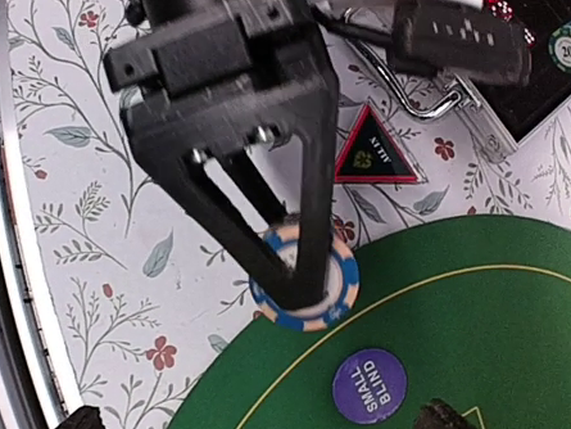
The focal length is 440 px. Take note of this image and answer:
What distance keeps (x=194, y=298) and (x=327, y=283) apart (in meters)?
0.120

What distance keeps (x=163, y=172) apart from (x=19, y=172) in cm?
17.9

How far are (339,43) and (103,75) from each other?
167 mm

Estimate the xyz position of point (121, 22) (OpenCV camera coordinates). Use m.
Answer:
(-0.116, -0.138, 0.278)

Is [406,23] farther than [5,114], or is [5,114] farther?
[5,114]

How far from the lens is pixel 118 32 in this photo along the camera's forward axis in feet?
0.905

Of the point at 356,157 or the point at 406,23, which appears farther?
the point at 356,157

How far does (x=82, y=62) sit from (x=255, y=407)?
0.252 metres

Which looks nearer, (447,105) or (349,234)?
(349,234)

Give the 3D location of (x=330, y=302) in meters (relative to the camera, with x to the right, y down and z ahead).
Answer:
(0.016, 0.031, 0.154)

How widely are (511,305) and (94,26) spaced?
1.163 feet

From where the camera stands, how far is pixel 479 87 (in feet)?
0.877

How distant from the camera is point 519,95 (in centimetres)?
28.5

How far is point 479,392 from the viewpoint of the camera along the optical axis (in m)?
0.257

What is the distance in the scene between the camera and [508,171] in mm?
295

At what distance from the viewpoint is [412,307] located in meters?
0.263

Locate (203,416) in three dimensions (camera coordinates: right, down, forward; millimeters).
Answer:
(-46, 118, 233)

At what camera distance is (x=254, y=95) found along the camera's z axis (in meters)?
0.121

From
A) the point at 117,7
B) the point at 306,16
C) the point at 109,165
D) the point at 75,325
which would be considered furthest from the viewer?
the point at 117,7

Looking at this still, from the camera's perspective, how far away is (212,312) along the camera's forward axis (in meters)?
0.248

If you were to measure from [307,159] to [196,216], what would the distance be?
1.53 inches

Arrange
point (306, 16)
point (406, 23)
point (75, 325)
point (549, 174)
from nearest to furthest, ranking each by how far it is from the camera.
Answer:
point (306, 16)
point (406, 23)
point (75, 325)
point (549, 174)

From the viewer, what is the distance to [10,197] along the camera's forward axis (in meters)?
0.244
